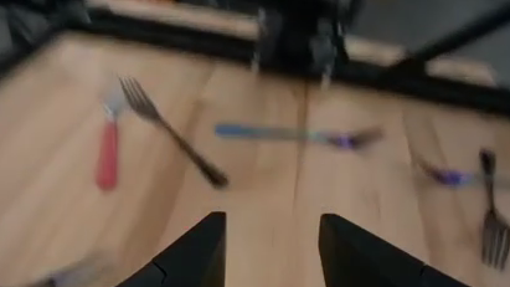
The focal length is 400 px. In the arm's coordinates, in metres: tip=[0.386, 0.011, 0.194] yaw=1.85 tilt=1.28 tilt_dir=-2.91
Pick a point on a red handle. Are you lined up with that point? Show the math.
Red handle: pixel (107, 162)
Spot straight below the gripper: below the image
Error right in the image: about -0.129 m
Error up in the image: about 0.260 m
Image right, in the arm's axes = (cos(yaw), sin(yaw)) = (cos(1.85), sin(1.85)) = (-0.276, 0.961)
Image up, in the arm's axes = (-sin(yaw), cos(yaw)) = (-0.961, -0.276)
Move = error right * image right + error up * image up = -0.129 * (-0.276, 0.961) + 0.260 * (-0.961, -0.276) = (-0.214, -0.196) m
New position = tip + move = (0.386, 0.011) + (-0.214, -0.196) = (0.172, -0.185) m
Length of the move = sqrt((-0.214)^2 + (-0.196)^2) = 0.290 m
Lined up (within 0.02 m)? 0.290 >= 0.02, so no
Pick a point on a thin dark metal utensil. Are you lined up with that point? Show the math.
Thin dark metal utensil: pixel (139, 101)
Spot straight below the gripper: below the image
Error right in the image: about -0.120 m
Error up in the image: about 0.378 m
Image right, in the arm's axes = (cos(yaw), sin(yaw)) = (cos(1.85), sin(1.85)) = (-0.276, 0.961)
Image up, in the arm's axes = (-sin(yaw), cos(yaw)) = (-0.961, -0.276)
Move = error right * image right + error up * image up = -0.120 * (-0.276, 0.961) + 0.378 * (-0.961, -0.276) = (-0.330, -0.220) m
New position = tip + move = (0.386, 0.011) + (-0.330, -0.220) = (0.056, -0.209) m
Length of the move = sqrt((-0.330)^2 + (-0.220)^2) = 0.397 m
Lined up (within 0.02 m)? 0.397 >= 0.02, so no
